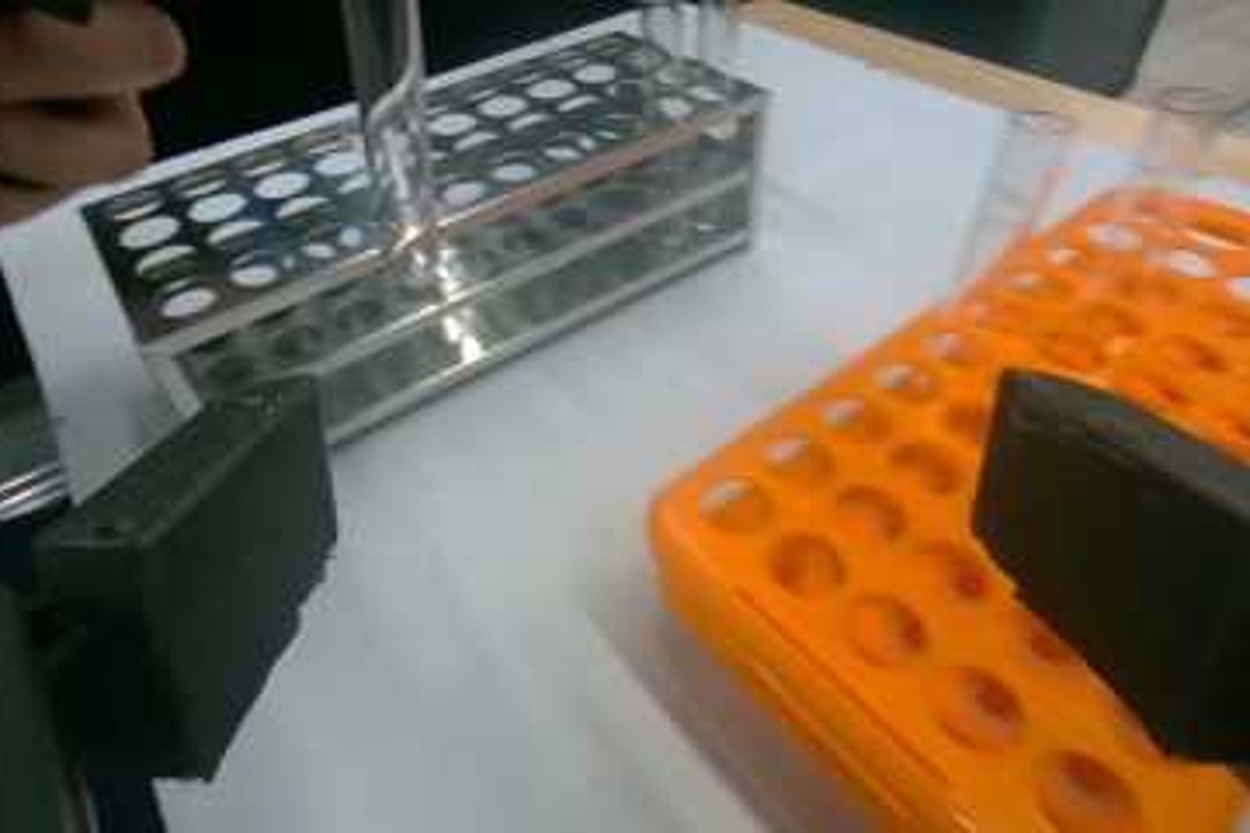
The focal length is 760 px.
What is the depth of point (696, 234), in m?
0.33
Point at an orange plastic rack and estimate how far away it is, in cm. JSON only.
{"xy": [831, 581], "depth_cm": 17.4}
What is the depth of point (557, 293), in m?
0.30
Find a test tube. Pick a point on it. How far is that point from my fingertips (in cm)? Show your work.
Where the fingertips would meet: pixel (659, 460), depth: about 11.2 cm
Test tube: pixel (1036, 130), depth: about 18.1 cm
Ahead = object depth - fingertip depth = 18.1 - 11.2 = 6.9 cm
Right of the fingertips: about 9.7 cm
Down from the fingertips: about -7.6 cm
Straight-line distance = sqrt(ahead^2 + right^2 + down^2) = sqrt(6.9^2 + 9.7^2 + (-7.6)^2) = 14.1 cm
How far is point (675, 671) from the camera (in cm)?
20.9
